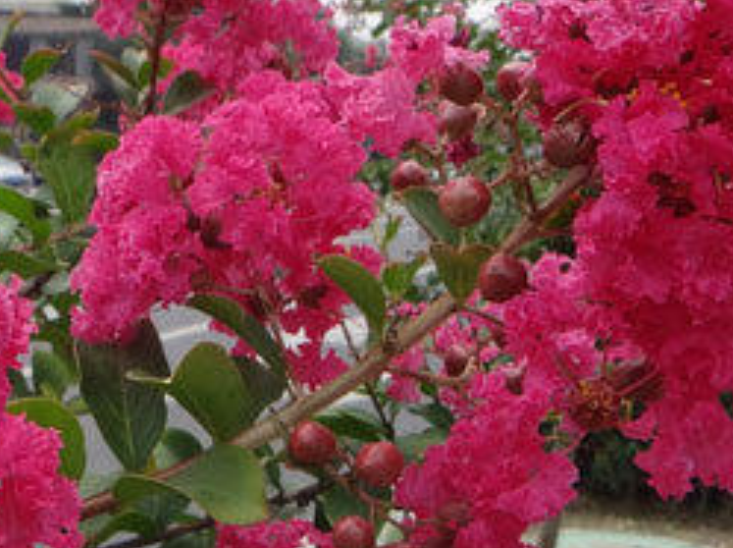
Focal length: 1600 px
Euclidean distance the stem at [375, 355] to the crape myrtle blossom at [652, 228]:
9.1 cm
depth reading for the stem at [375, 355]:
48.4 cm
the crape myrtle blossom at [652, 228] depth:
44.1 cm
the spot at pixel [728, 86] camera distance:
43.6 cm
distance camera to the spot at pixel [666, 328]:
45.9 cm
